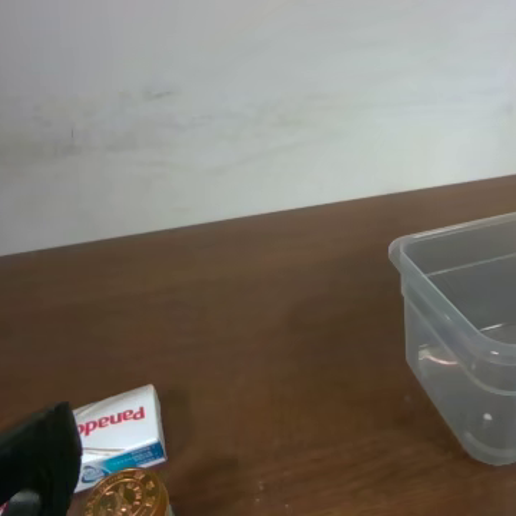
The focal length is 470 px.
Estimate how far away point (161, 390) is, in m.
0.354
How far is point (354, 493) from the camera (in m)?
0.268
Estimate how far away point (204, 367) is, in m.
0.373
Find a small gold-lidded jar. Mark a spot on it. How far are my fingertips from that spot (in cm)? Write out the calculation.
Where the fingertips would meet: at (303, 423), depth ≈ 9.5 cm
Small gold-lidded jar: at (129, 493), depth ≈ 22.1 cm
Ahead = object depth - fingertip depth = 22.1 - 9.5 = 12.6 cm
Right of the fingertips ≈ -8.4 cm
Down from the fingertips ≈ 7.9 cm
Straight-line distance = √(ahead² + right² + down²) = √(12.6² + (-8.4)² + 7.9²) = 17.1 cm
